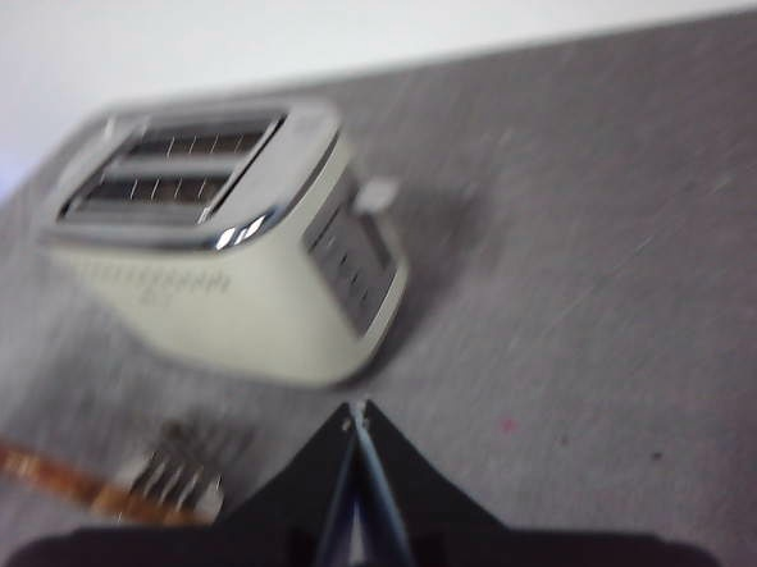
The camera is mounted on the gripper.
**Question:** In the left-right direction, how far is the toaster from the fingers, in centimeters?
**Answer:** Left 8 cm

**Question:** From the fingertips, how far forward (along the gripper axis) is the toaster, in centimeters?
**Answer:** 24 cm

